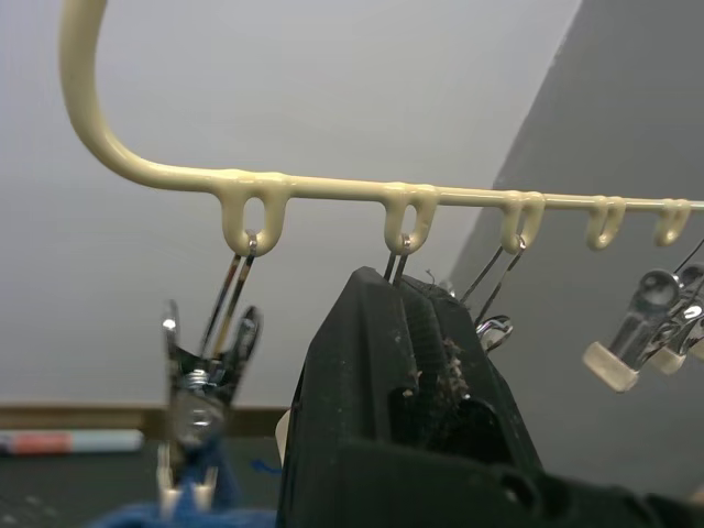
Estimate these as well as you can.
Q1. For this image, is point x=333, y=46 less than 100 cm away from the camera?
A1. yes

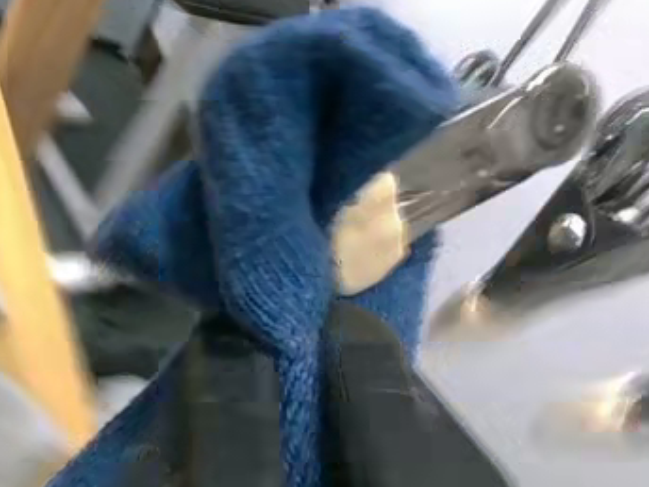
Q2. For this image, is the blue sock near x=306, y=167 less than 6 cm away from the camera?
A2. no

